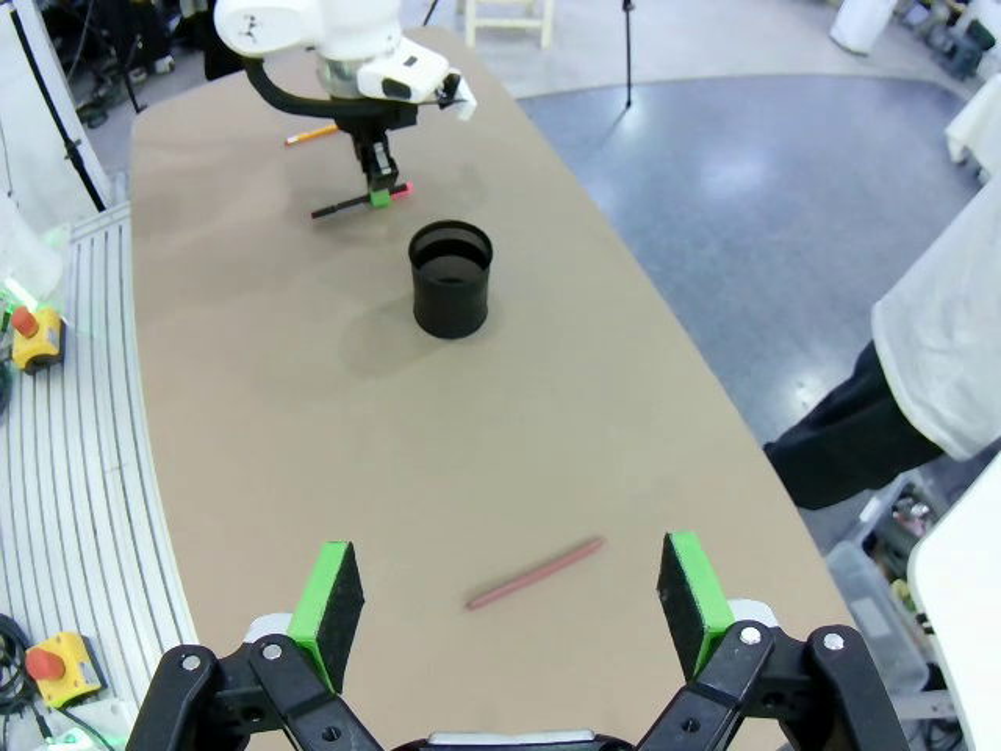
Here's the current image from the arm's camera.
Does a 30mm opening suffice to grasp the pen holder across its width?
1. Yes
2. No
2.
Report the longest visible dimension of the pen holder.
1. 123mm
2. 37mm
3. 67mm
1.
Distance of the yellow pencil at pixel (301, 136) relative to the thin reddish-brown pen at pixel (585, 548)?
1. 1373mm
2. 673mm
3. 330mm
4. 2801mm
2.
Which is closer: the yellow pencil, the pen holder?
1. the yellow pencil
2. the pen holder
2.
